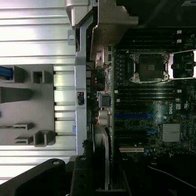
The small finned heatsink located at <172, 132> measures 0.044 m across.
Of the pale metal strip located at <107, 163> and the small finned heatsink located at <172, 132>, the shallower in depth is the pale metal strip.
